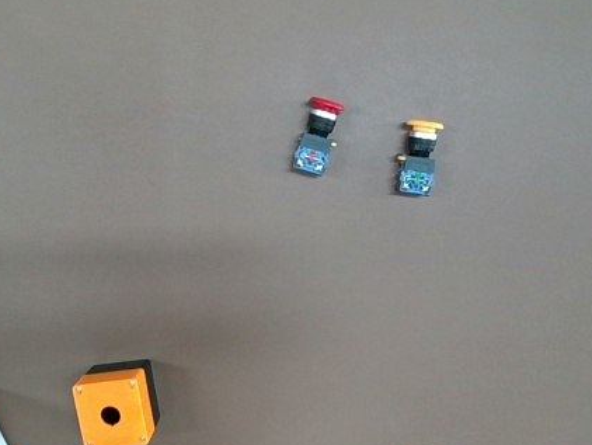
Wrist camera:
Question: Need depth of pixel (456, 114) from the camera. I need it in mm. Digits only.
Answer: 602

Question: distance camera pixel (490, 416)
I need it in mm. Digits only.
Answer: 637

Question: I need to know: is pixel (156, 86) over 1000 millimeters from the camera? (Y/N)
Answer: N.

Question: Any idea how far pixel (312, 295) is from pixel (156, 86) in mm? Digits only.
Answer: 287

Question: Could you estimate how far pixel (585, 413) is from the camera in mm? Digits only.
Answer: 639

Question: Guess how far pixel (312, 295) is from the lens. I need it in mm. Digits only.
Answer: 619

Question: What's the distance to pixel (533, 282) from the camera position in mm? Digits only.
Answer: 622

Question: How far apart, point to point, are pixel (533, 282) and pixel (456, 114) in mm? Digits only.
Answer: 211

